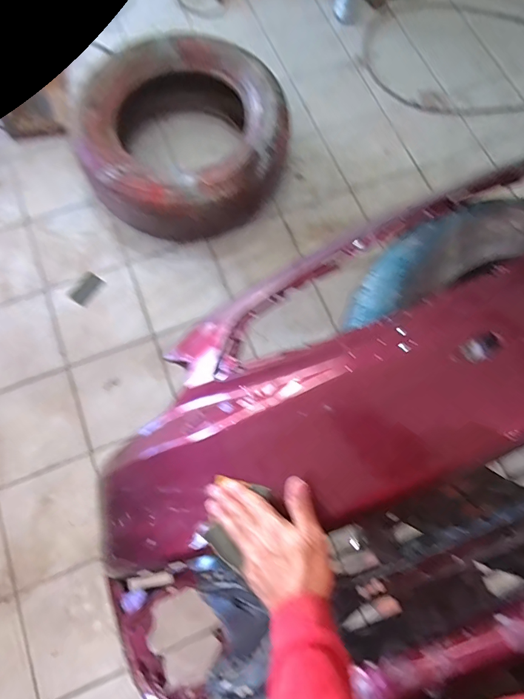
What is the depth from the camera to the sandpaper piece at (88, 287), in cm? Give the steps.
Edge pixels: (97, 276), (74, 302)
True size across the line of sight ≈ 12.4 cm
Size in the image = √((97 - 74)² + (302 - 276)²) = 35 px
Focal length ≈ 410 px
Distance from the camera = focal length · true size / size in the image = 410 · 12.4 / 35 = 145.3 cm
